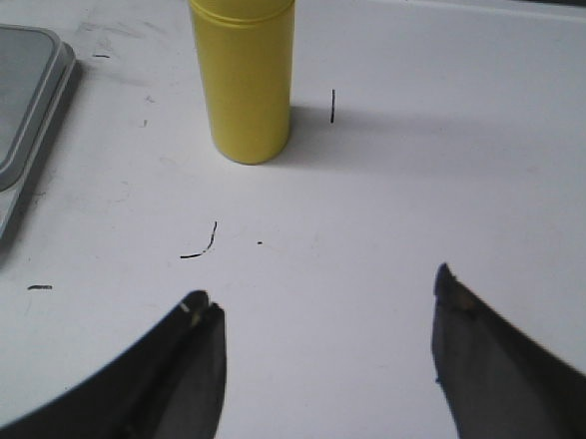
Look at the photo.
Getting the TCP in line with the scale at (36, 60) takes 8.7 in to the left and 1.1 in up.
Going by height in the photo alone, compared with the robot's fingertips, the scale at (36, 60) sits higher.
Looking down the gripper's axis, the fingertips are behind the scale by 11.5 in.
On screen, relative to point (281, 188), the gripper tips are lower.
